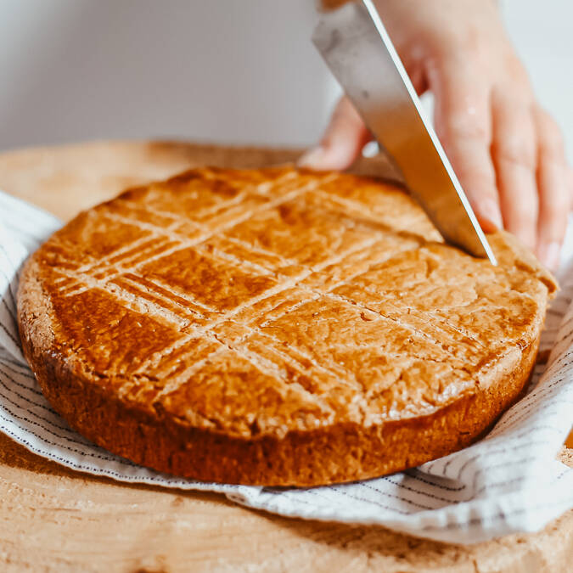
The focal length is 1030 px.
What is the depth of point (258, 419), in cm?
39.1
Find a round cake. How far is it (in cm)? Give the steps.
Pixel: (277, 328)
Endpoints: (22, 316), (536, 337)
Span in pixels = sqrt((536 - 22)^2 + (337 - 316)^2) = 514 px
Real span ≈ 21.3 cm
Depth = focal length * real span / span in pixels = 1030 * 21.3 / 514 = 42.7 cm
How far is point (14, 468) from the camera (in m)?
0.420
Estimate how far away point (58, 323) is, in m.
0.434
